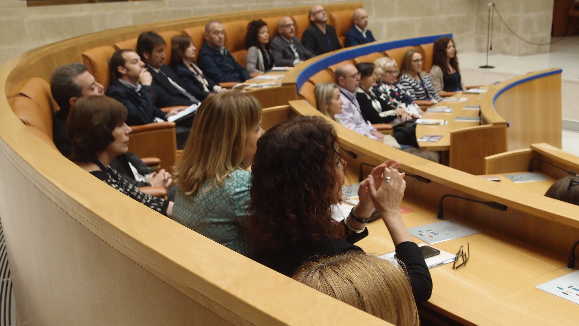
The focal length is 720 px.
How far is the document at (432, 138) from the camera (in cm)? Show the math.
Edge pixels: (418, 138), (442, 138)
True size: about 19.1 cm
Size in pixels = 442 - 418 = 24 px
Depth = focal length * true size / size in pixels = 720 * 19.1 / 24 = 573.0 cm
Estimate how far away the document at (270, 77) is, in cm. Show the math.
Edge pixels: (253, 77), (283, 77)
True size: about 31.3 cm
Size in pixels = 283 - 253 = 30 px
Depth = focal length * true size / size in pixels = 720 * 31.3 / 30 = 751.2 cm
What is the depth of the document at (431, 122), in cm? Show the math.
Edge pixels: (416, 121), (447, 121)
True size: about 28.3 cm
Size in pixels = 447 - 416 = 31 px
Depth = focal length * true size / size in pixels = 720 * 28.3 / 31 = 657.3 cm
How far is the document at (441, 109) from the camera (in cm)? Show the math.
Edge pixels: (427, 109), (452, 109)
True size: about 25.2 cm
Size in pixels = 452 - 427 = 25 px
Depth = focal length * true size / size in pixels = 720 * 25.2 / 25 = 725.8 cm
